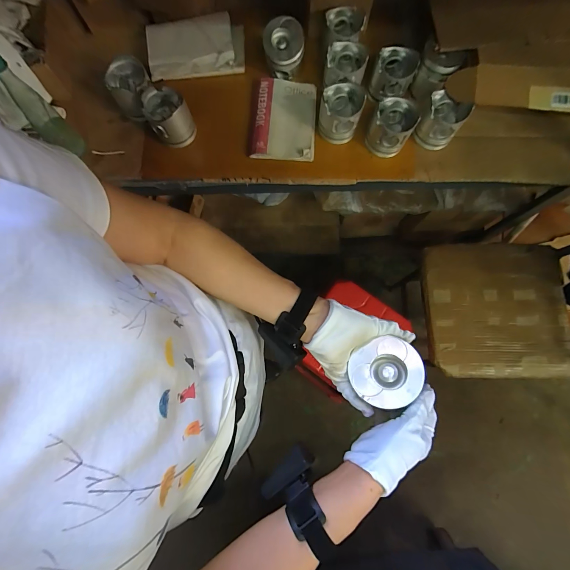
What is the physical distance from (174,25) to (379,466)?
0.968 metres

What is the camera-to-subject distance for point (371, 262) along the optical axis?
1.295 m

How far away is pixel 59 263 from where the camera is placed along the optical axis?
0.164 meters

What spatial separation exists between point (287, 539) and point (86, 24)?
112.8cm

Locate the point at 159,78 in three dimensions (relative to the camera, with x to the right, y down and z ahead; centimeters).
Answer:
(-30.1, -49.5, 71.1)

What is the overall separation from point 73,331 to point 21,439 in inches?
2.15

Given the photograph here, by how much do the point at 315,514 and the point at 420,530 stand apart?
1095mm

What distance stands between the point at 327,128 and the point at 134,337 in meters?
0.624

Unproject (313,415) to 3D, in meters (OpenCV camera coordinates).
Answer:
(0.113, 0.515, 1.151)

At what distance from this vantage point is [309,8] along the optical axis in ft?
2.189

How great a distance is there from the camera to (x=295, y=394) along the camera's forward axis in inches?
48.06

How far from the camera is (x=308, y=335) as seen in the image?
0.350m

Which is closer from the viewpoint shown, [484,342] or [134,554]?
[134,554]

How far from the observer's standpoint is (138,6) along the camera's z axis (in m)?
0.681

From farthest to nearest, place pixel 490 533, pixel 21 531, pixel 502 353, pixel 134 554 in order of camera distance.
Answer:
pixel 490 533 > pixel 502 353 > pixel 134 554 > pixel 21 531

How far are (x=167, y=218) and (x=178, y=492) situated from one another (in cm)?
25.6

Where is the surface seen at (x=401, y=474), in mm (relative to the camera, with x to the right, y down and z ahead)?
(124, 203, 310)

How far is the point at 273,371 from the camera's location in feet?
3.881

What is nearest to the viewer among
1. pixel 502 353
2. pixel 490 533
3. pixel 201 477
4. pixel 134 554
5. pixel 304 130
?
pixel 134 554

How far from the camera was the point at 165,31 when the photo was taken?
0.702 metres

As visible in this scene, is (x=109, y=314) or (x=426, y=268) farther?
(x=426, y=268)

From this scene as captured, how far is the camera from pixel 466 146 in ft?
2.253

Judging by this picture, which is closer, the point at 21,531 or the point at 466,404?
the point at 21,531
